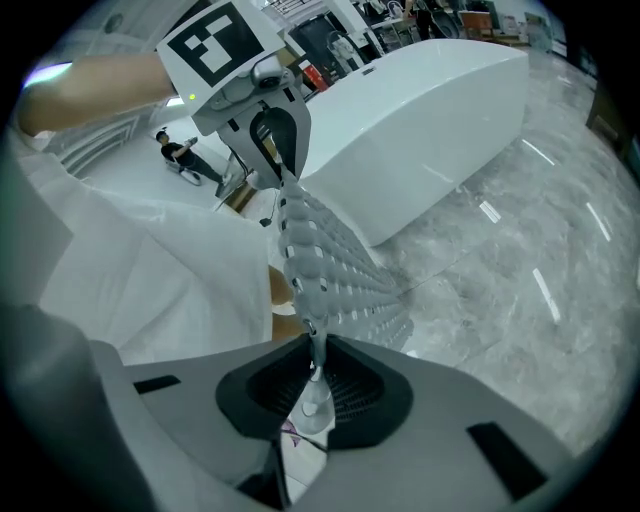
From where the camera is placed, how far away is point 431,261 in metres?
0.62

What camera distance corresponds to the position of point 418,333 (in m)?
0.57

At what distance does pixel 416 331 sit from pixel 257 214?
203.5 cm

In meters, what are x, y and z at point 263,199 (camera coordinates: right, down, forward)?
(-0.769, -0.837, 1.904)

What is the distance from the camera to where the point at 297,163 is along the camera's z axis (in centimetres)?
16.0

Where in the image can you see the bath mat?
(337, 273)

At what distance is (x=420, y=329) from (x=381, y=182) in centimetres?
63.9

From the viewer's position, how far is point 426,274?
62.2 cm

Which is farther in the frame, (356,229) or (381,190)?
(356,229)

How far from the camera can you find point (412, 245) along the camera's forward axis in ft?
2.27

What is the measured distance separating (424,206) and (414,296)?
1.509 ft

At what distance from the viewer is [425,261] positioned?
25.13 inches

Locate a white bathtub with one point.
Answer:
[430,109]

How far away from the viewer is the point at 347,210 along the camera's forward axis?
1.751 feet

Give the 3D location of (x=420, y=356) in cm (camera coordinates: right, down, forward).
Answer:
(45.1, 42.9, 53.3)

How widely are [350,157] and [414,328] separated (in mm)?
724

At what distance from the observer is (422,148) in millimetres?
394

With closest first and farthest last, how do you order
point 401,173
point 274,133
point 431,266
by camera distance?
point 274,133 → point 401,173 → point 431,266

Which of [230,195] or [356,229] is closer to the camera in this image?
[356,229]
